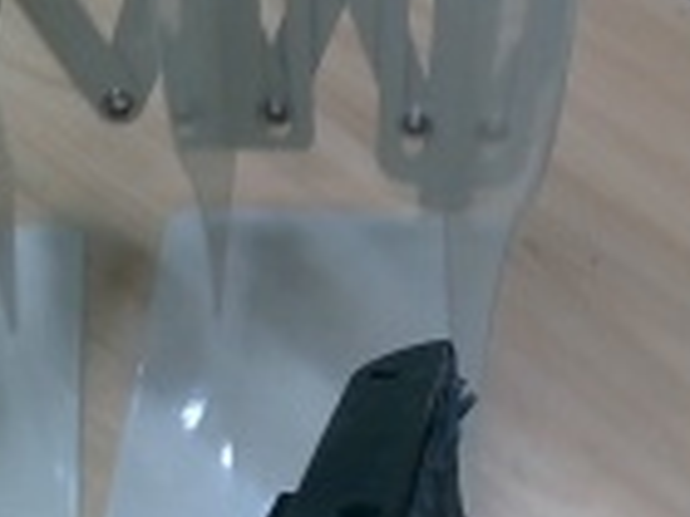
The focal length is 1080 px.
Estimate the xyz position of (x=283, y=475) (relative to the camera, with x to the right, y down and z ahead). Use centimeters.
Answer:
(-1.5, 5.4, 27.1)

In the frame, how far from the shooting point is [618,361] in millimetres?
301

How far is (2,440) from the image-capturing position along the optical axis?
11.04 inches

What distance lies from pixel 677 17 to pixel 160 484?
30.6cm

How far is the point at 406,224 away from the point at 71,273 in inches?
3.91

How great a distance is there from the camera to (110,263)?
32.9cm

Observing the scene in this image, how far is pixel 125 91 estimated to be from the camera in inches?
12.24

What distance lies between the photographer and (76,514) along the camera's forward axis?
0.264 meters

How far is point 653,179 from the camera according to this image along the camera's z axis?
36.7 centimetres

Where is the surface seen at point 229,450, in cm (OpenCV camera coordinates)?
(-2.8, 4.9, 27.7)

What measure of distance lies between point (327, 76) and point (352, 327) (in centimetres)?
13.0

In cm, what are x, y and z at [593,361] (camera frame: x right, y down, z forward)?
(7.2, 3.0, 30.1)

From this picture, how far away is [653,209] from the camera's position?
354mm

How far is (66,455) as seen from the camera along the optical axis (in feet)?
0.908

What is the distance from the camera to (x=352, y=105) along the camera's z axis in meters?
0.392

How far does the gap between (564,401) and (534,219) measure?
0.259 feet
